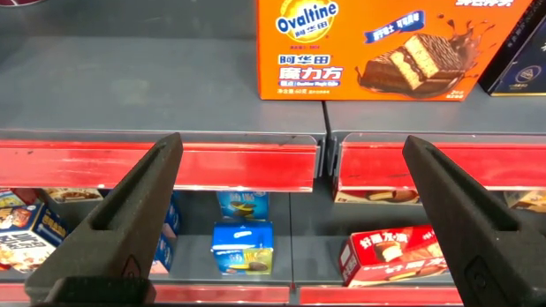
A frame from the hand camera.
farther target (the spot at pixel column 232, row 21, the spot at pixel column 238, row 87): the spot at pixel column 232, row 21
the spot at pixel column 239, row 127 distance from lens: 9.1in
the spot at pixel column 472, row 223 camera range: 3.2in
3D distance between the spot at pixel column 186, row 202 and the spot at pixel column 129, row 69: 16.3in
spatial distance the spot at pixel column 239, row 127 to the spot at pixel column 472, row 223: 6.9in
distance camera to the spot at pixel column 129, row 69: 10.9in
